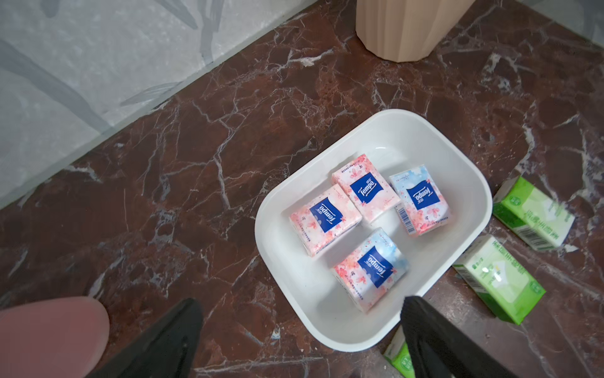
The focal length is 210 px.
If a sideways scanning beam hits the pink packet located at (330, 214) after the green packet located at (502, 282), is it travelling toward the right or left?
left
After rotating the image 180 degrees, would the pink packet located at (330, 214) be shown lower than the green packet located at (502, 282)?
yes
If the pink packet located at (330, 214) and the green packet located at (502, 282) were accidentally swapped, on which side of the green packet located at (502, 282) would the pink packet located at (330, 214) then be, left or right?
right
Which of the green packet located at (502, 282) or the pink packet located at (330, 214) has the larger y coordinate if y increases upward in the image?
the pink packet
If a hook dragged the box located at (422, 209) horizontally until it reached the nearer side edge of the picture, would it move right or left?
right
